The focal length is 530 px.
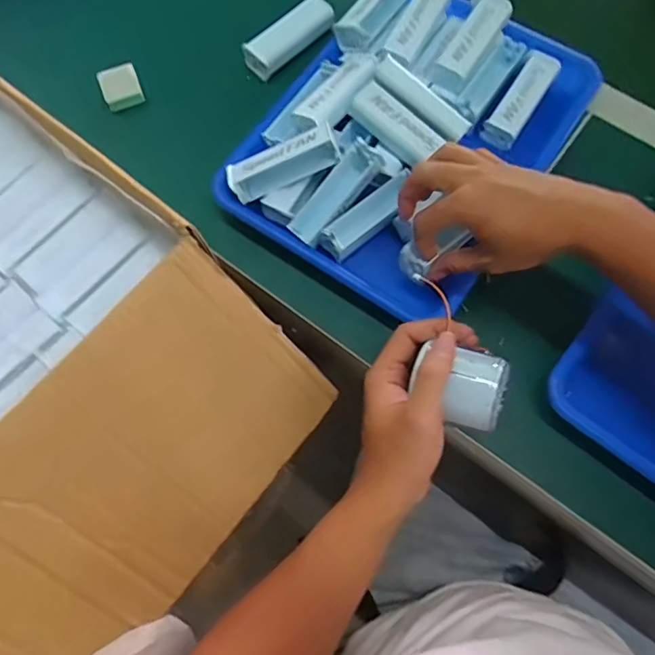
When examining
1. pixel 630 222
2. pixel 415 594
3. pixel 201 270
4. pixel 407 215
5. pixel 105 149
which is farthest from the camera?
pixel 105 149

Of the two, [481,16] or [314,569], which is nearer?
[314,569]

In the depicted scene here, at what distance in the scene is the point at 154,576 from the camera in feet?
1.219

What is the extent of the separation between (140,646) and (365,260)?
1.177 ft

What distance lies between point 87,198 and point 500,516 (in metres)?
0.503

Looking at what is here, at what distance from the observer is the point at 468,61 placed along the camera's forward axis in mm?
500

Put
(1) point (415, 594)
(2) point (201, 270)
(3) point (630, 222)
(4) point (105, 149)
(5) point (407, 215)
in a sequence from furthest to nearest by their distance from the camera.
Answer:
(4) point (105, 149), (1) point (415, 594), (5) point (407, 215), (2) point (201, 270), (3) point (630, 222)

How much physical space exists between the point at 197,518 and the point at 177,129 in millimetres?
590

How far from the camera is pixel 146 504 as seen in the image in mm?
369

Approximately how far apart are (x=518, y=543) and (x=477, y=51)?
493 mm

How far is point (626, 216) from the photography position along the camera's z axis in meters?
0.339

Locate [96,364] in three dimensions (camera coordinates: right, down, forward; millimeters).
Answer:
(-157, 25, 359)

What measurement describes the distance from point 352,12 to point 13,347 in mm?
446

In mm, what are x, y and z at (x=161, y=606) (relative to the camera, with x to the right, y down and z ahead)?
(-118, 198, 374)

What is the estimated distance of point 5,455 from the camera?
33.9 cm

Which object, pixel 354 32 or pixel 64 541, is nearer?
pixel 64 541

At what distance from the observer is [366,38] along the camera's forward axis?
521mm

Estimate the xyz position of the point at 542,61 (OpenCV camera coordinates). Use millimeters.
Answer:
(215, -266, 528)

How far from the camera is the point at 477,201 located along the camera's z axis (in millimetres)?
371

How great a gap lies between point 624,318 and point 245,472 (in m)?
0.326

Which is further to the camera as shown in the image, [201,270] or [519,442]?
[519,442]

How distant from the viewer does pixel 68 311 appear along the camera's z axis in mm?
412

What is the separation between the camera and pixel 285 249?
0.470m
